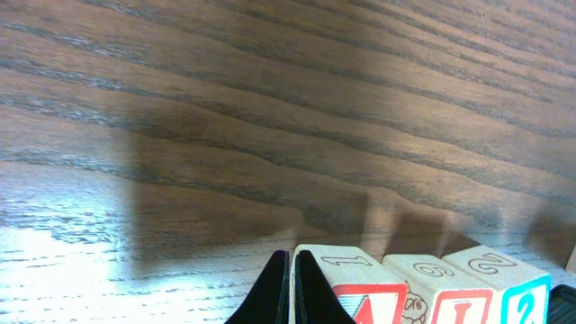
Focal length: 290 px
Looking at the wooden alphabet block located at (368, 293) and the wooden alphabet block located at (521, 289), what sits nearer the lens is the wooden alphabet block located at (368, 293).
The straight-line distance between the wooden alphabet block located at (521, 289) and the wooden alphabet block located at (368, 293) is 0.07 m.
